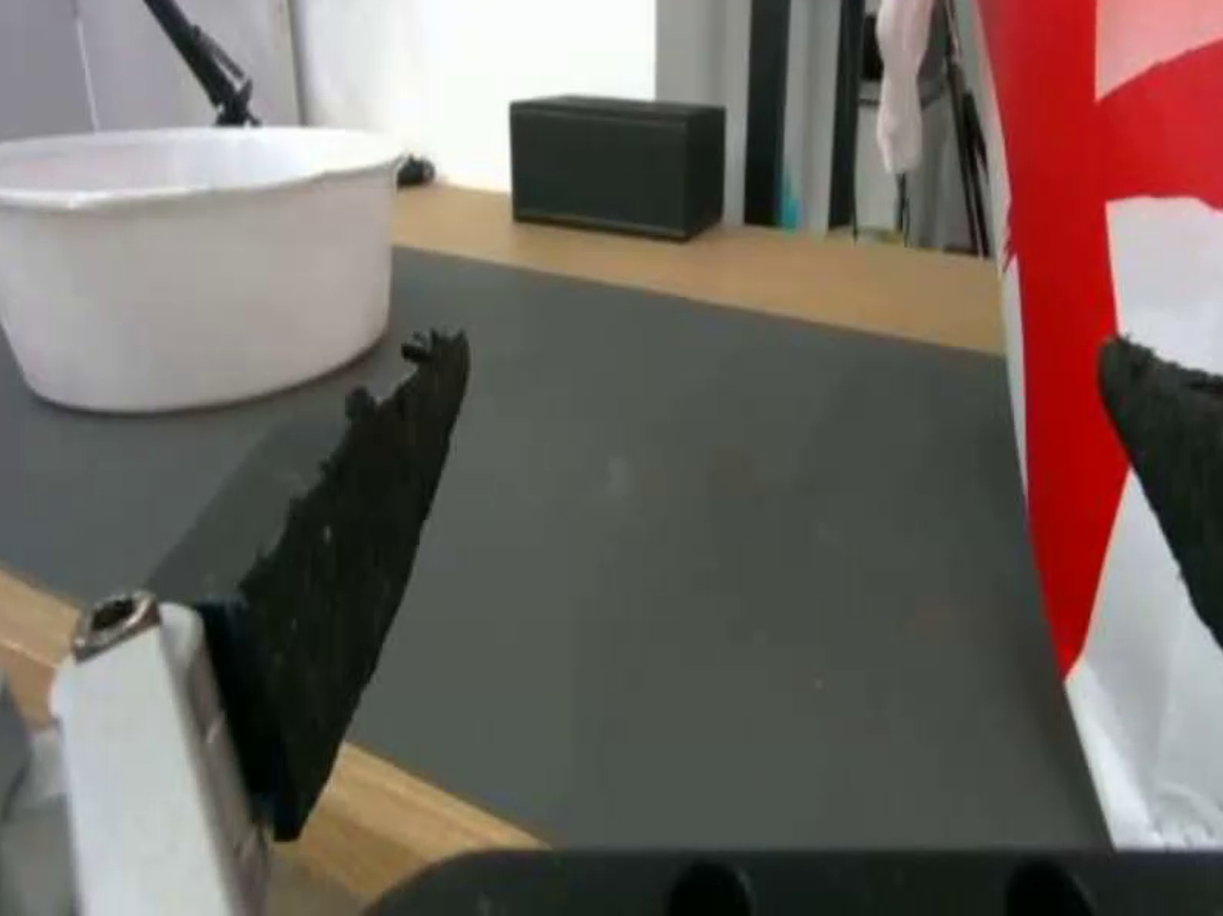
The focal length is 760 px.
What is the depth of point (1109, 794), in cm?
20.5
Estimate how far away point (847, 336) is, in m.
0.54
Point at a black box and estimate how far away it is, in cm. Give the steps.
Location: (632, 167)
Endpoints: (512, 159), (723, 175)
Size in pixels = √((723 − 512)² + (175 − 159)²) = 212 px
Physical size ≈ 22.4 cm
Distance = focal length × physical size ÷ size in pixels = 760 × 22.4 ÷ 212 = 80.3 cm
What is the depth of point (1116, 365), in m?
0.12
